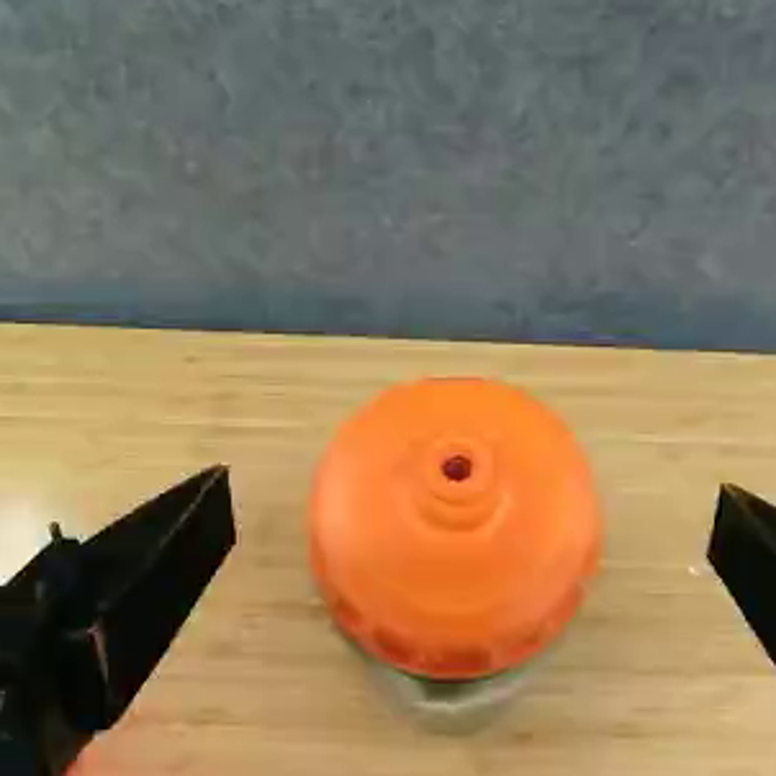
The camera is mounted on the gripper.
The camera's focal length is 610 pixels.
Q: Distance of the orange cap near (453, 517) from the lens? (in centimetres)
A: 12.6 centimetres
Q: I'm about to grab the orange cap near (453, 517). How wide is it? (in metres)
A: 0.067 metres
